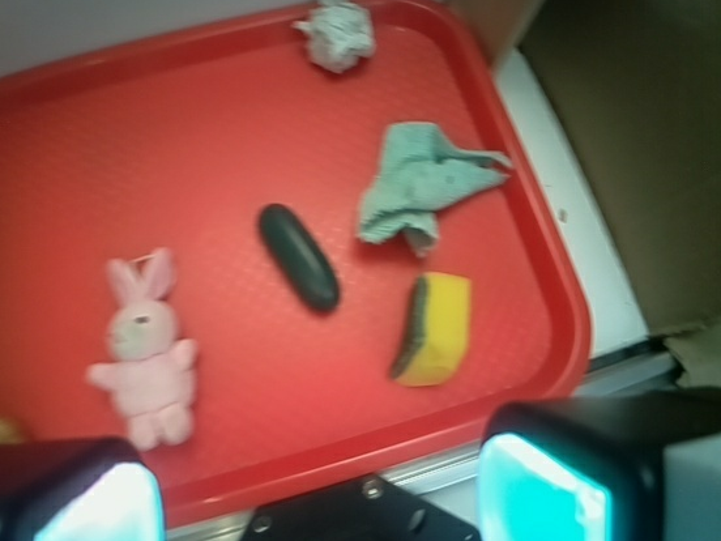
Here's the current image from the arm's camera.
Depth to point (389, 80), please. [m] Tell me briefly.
Around 0.301 metres.

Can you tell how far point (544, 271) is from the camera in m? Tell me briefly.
Close to 0.270 metres.

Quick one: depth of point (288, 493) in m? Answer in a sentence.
Point (288, 493) sits about 0.209 metres away.

